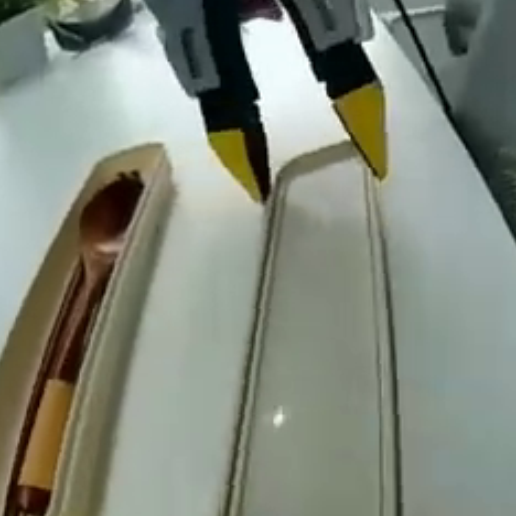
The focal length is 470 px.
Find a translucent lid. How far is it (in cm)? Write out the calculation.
Position in the image: (316, 409)
Endpoints: (242, 403), (396, 410)
Apparent span = √((396 − 242)² + (410 − 403)²) = 154 px
Real span ≈ 5.5 cm
Depth = focal length × real span / apparent span = 470 × 5.5 / 154 = 16.8 cm
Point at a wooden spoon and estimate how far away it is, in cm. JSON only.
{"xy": [111, 223], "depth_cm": 23.0}
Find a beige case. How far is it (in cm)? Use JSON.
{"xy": [7, 402], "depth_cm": 16.0}
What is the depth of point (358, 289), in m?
0.20
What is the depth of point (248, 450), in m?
0.15
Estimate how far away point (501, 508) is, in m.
0.13
